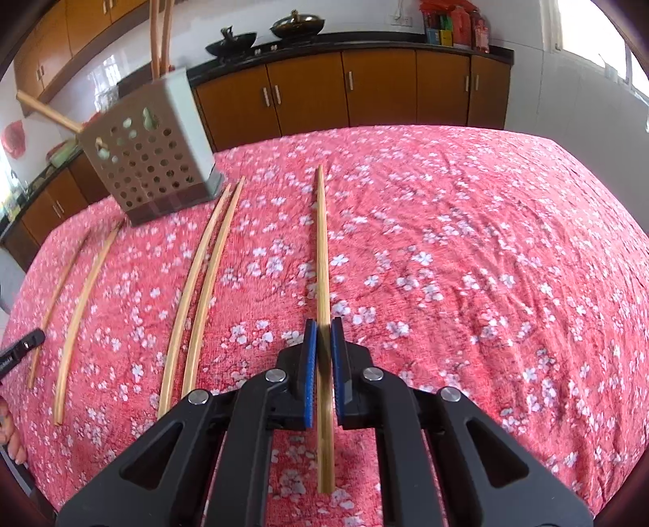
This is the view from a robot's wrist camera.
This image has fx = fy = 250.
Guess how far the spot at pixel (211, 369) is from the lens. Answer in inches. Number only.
5.0

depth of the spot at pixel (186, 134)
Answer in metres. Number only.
0.187

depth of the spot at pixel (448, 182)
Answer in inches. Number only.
8.6

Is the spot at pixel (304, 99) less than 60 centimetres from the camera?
No

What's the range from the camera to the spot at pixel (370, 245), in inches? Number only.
6.8

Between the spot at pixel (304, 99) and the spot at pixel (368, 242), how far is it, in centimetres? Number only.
127.3

